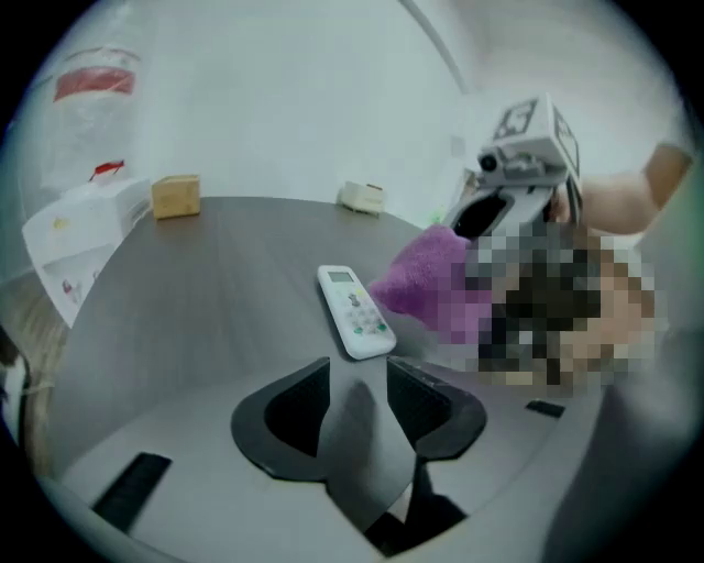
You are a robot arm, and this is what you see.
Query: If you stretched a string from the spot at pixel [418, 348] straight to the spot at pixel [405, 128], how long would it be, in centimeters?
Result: 121.2 centimeters
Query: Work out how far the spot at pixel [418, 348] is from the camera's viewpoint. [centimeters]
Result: 17.0 centimeters
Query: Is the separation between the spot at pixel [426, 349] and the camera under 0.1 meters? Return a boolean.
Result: false
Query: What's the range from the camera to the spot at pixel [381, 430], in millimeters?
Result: 92 millimeters
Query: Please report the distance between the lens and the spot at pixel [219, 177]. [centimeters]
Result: 42.9 centimeters
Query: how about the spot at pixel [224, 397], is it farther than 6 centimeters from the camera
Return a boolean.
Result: true
